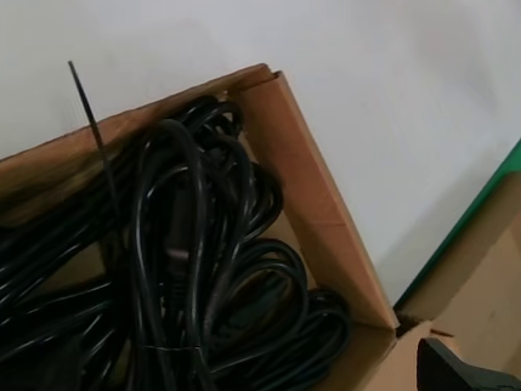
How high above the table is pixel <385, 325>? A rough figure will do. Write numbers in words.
Five centimetres
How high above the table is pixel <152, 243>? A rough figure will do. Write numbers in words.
Four centimetres
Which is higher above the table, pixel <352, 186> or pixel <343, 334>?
Pixel <343, 334>
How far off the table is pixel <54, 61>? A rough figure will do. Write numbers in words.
Zero centimetres
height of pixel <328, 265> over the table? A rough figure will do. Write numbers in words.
Two centimetres
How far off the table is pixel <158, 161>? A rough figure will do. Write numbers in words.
Five centimetres
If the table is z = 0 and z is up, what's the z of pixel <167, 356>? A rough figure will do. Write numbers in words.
Five centimetres
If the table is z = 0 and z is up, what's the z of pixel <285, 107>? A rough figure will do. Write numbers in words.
Five centimetres
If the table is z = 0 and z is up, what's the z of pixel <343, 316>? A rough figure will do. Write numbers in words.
Three centimetres
